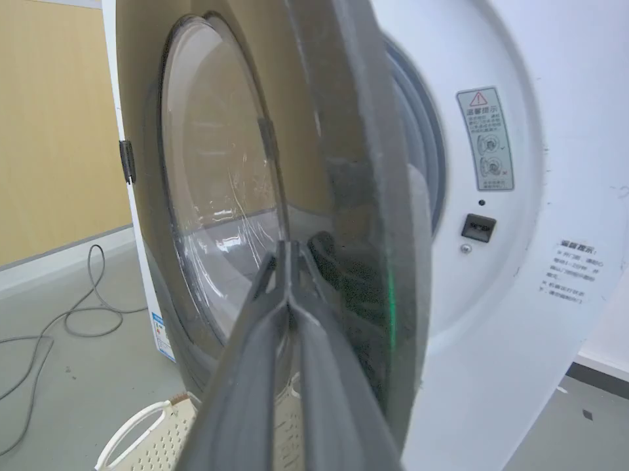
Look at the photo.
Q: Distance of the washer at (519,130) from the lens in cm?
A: about 25.6cm
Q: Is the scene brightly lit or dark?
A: Brightly lit
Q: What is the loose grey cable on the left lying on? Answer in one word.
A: Floor
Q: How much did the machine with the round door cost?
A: Can't tell from the photo
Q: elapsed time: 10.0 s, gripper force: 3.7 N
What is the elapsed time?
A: The elapsed time is 10.0 s.
